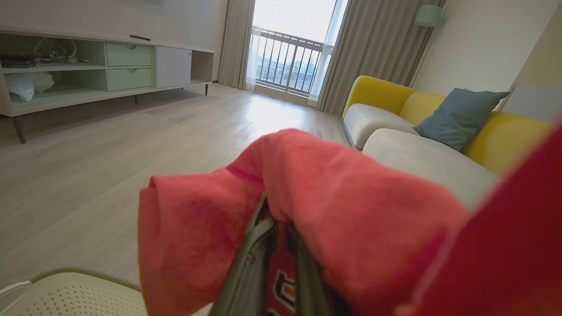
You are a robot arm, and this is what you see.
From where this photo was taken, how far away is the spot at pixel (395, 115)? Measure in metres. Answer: 2.123 m
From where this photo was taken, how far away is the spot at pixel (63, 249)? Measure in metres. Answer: 0.595 m
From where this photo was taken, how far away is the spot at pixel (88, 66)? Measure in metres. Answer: 1.164 m
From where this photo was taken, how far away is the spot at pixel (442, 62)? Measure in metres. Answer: 2.606 m
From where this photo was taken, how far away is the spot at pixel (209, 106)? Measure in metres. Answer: 2.241 m
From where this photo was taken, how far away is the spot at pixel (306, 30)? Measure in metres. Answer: 3.374 m
